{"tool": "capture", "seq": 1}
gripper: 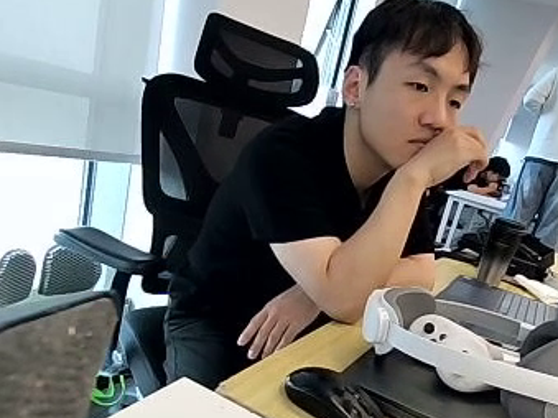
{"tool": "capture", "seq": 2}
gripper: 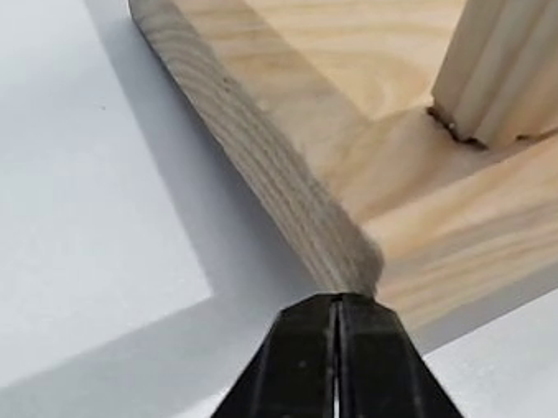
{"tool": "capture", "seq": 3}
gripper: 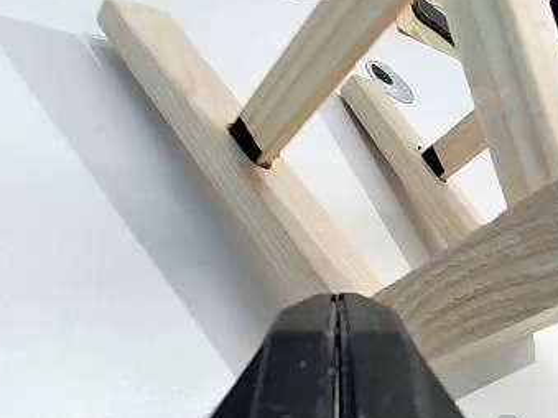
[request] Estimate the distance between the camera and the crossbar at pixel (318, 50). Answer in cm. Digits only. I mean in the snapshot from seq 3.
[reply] 21.5
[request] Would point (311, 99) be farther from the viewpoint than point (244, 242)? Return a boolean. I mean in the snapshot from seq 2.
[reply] False
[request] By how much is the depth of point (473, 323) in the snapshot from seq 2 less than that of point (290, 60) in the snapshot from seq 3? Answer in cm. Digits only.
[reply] 8.3
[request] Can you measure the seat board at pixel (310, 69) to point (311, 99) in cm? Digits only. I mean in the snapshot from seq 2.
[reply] 1.4
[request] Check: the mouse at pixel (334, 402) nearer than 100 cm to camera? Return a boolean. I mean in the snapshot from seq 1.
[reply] True
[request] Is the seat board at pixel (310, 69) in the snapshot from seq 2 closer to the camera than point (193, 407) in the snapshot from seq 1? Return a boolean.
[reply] True
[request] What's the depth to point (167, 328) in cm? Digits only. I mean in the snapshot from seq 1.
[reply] 101.5
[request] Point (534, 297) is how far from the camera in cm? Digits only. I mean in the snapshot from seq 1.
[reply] 115.4
